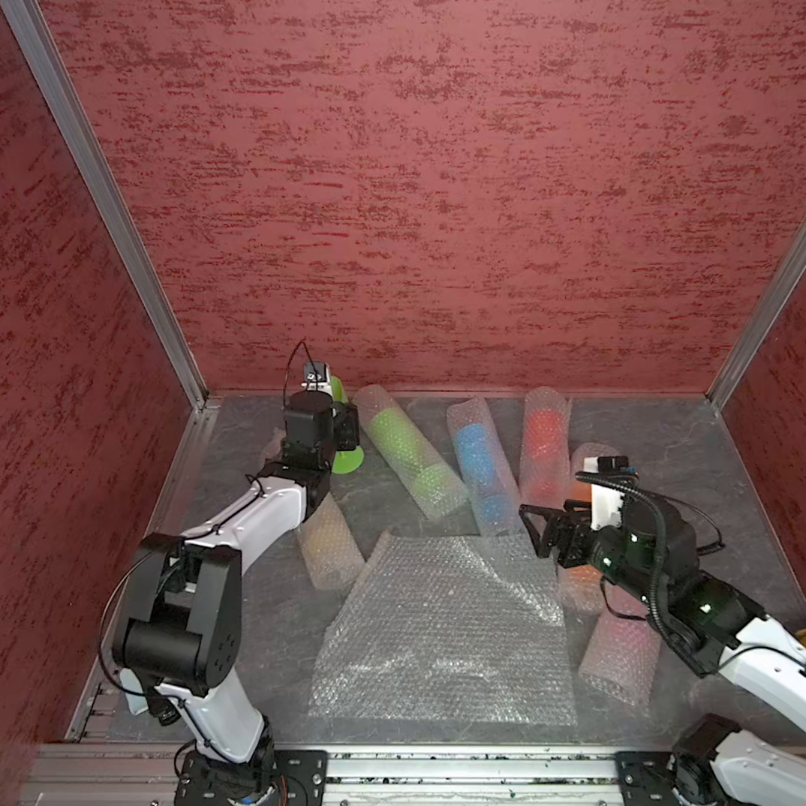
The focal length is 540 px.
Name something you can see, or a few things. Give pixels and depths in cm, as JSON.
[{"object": "clear bubble wrap sheet", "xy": [425, 615], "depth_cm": 90.6}]
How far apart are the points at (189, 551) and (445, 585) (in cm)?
51.6
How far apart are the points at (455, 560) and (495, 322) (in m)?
0.48
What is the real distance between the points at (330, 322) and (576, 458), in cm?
56.1
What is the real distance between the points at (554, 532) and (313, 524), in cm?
43.7
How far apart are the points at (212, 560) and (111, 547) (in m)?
0.59
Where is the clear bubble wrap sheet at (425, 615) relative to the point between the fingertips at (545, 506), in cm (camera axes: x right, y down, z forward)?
-17.1, 19.5, 13.7
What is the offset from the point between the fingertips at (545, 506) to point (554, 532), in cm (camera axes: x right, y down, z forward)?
-0.8, 2.1, -9.6
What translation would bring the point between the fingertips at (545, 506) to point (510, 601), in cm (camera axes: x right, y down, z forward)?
-2.7, 17.9, 15.8
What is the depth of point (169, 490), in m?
1.13
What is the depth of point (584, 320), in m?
1.10
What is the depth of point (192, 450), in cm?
116.3
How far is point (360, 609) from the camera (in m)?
0.91
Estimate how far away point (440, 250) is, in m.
0.97
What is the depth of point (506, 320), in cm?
109.5
